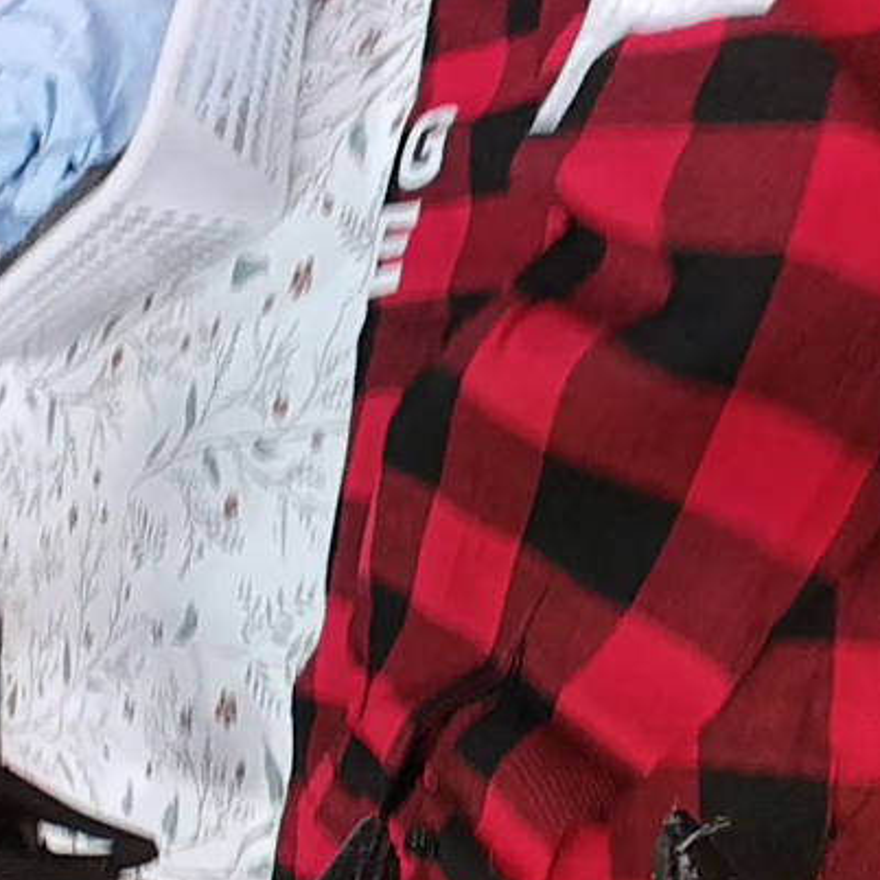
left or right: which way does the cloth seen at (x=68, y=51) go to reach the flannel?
right

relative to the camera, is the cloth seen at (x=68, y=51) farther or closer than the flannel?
farther

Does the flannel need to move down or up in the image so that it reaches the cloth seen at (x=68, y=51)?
up

